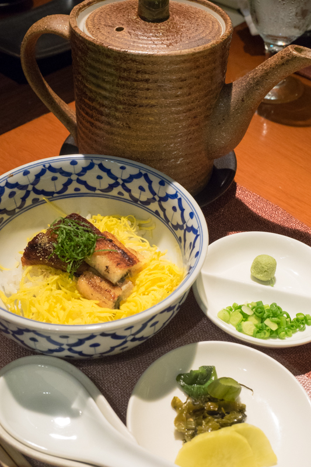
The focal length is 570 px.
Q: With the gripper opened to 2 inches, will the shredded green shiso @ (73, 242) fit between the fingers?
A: yes
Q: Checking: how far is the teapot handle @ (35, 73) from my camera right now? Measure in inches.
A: about 16.8 inches
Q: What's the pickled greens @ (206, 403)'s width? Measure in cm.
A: about 3.8 centimeters
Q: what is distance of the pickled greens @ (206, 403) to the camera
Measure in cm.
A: about 34.5 centimeters
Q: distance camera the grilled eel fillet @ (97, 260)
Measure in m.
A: about 0.379 meters
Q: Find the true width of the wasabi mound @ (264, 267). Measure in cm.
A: about 1.8 centimeters
